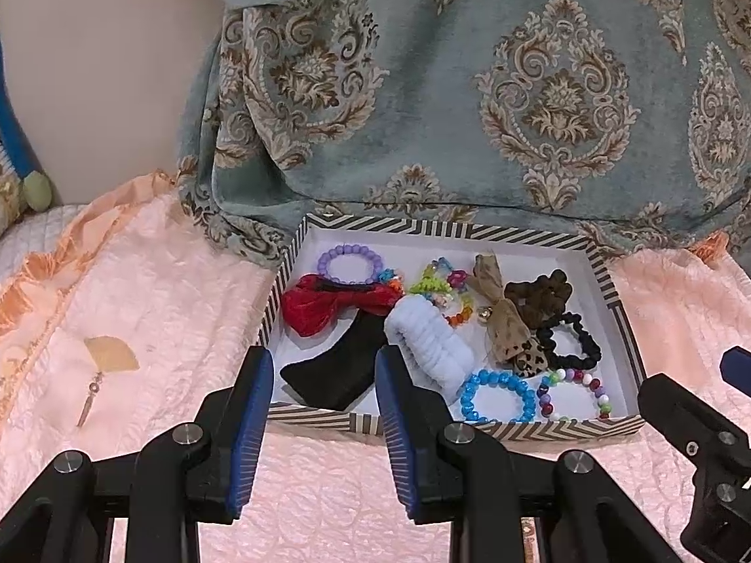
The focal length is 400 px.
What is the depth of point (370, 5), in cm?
39.2
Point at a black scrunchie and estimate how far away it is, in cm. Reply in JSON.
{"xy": [592, 353], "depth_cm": 30.0}
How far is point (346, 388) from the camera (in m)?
0.288
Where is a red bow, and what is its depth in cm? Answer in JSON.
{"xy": [316, 300], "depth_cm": 35.4}
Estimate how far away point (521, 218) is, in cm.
43.3
